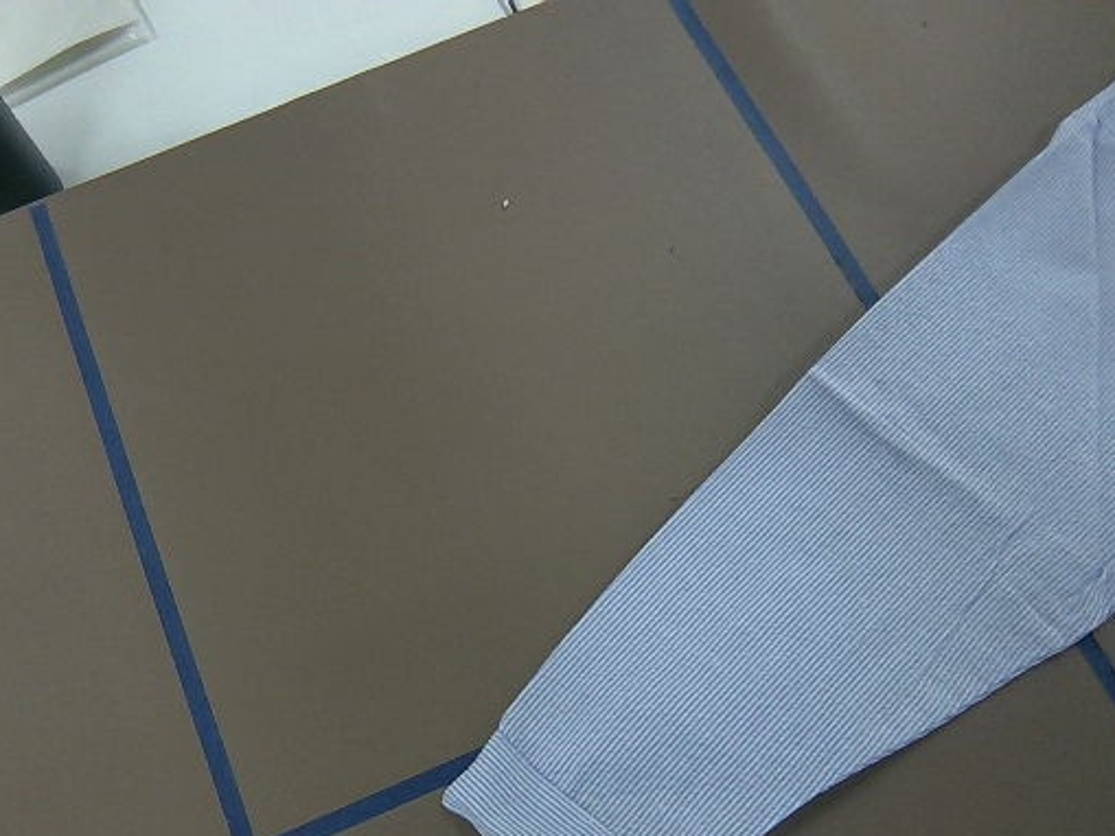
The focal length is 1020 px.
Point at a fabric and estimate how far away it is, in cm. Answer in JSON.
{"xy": [949, 504], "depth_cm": 50.3}
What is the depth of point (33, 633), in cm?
52.1
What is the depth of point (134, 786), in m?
0.49
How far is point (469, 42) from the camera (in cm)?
61.5
